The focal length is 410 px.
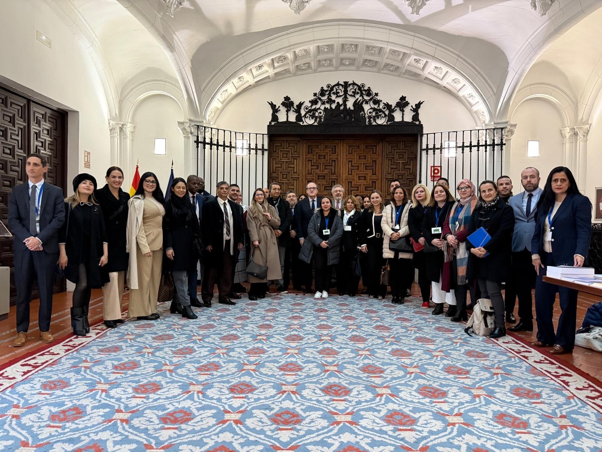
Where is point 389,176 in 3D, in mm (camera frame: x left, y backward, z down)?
(-1881, -8734, -1058)

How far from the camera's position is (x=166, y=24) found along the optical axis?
6.28 meters

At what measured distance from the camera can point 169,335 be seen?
370 cm

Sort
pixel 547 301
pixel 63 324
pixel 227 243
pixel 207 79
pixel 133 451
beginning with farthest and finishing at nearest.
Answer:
1. pixel 207 79
2. pixel 227 243
3. pixel 63 324
4. pixel 547 301
5. pixel 133 451

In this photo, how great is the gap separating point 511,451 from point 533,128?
8.27 meters

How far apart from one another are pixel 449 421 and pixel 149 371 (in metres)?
1.91

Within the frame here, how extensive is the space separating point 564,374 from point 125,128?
8.14 meters

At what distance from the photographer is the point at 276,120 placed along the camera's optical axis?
8.71m

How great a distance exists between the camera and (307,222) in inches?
238

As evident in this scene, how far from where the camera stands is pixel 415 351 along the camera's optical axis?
3299 mm

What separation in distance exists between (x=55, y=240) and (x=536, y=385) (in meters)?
3.84

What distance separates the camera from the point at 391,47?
24.9 feet

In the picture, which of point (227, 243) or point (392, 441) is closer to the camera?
point (392, 441)

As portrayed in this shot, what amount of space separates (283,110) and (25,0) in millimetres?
4830

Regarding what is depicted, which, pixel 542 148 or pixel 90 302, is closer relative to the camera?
pixel 90 302

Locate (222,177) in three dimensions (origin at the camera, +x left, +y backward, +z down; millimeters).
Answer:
(1646, -8633, -1007)

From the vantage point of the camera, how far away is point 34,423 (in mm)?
2051

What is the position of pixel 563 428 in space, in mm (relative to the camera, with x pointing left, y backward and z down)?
(-1308, -2047, 1004)

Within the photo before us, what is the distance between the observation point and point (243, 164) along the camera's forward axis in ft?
28.9

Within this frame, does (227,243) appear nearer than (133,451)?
No

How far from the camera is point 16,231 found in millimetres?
3395

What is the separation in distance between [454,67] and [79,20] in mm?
6260

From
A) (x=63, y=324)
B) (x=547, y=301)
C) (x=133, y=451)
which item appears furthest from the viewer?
(x=63, y=324)
